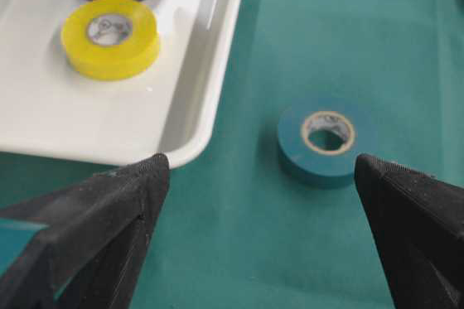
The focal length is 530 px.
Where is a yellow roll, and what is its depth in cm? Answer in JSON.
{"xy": [109, 36], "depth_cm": 42.1}
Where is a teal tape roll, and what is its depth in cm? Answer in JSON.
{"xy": [321, 166], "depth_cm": 36.0}
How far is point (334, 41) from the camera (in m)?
0.454
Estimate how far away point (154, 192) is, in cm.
15.1
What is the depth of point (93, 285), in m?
0.129
